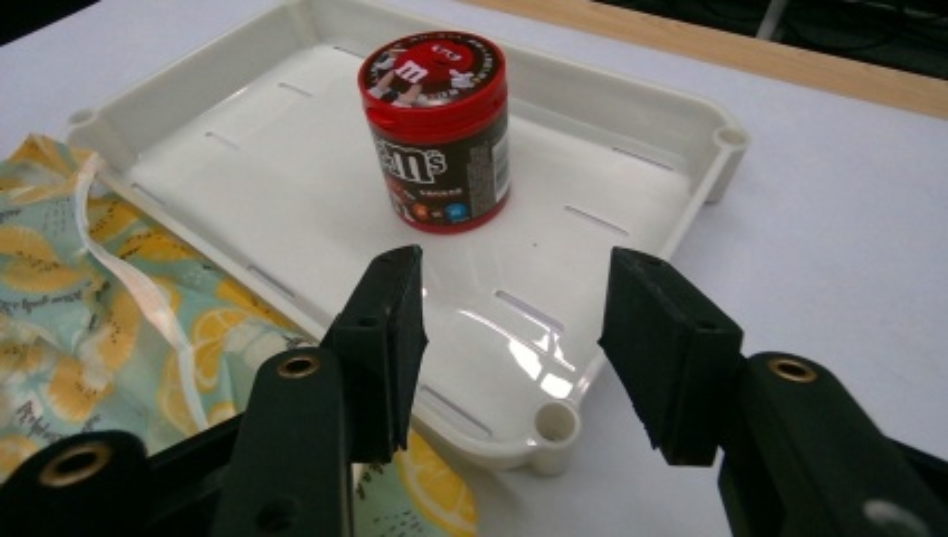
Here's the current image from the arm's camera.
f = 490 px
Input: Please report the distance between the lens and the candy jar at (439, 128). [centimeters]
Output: 19.6 centimeters
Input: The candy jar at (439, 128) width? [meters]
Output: 0.060 meters
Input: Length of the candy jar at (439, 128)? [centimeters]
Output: 9.3 centimeters
